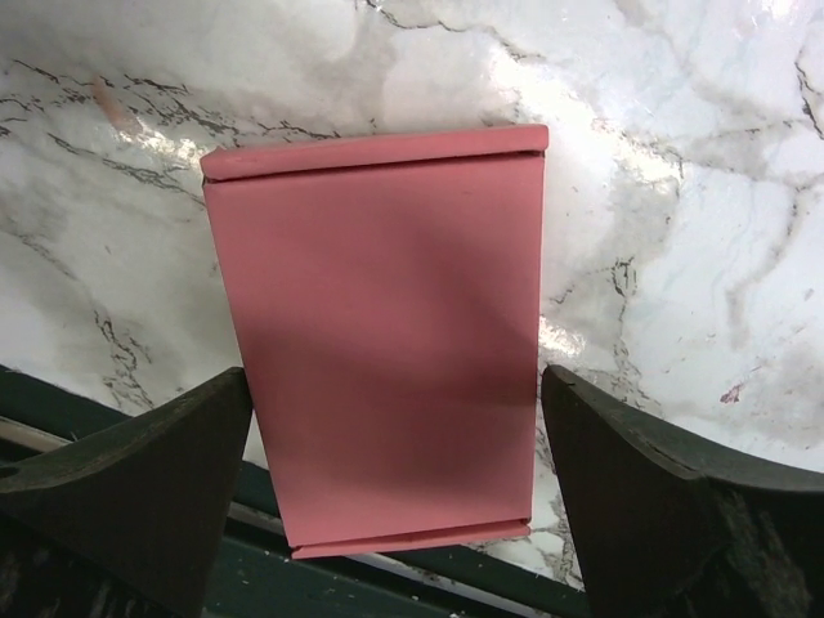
depth from camera for the pink card
Options: 12.6 cm | 30.3 cm | 19.5 cm
Answer: 12.6 cm
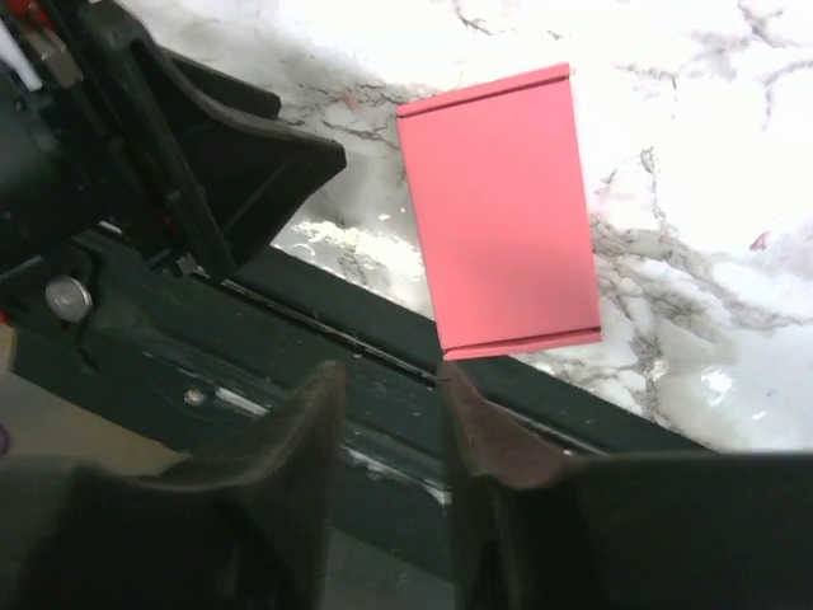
depth from camera for the pink paper box
Options: 49.6 cm | 5.2 cm | 11.0 cm | 23.3 cm
Answer: 23.3 cm
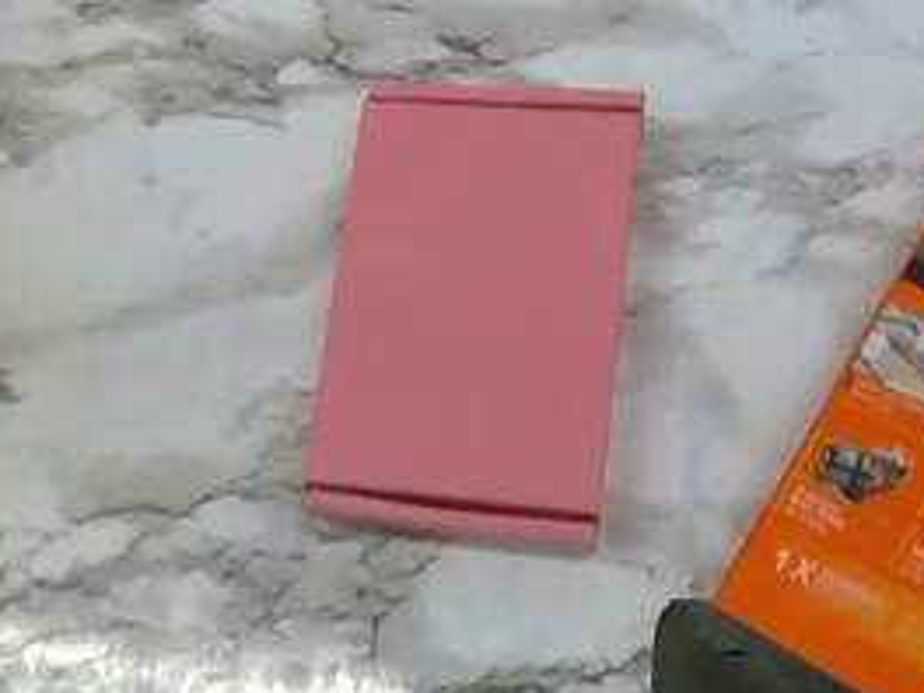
depth from camera for the pink paper box
Options: 23.6 cm | 8.8 cm | 14.4 cm | 38.6 cm
Answer: 38.6 cm
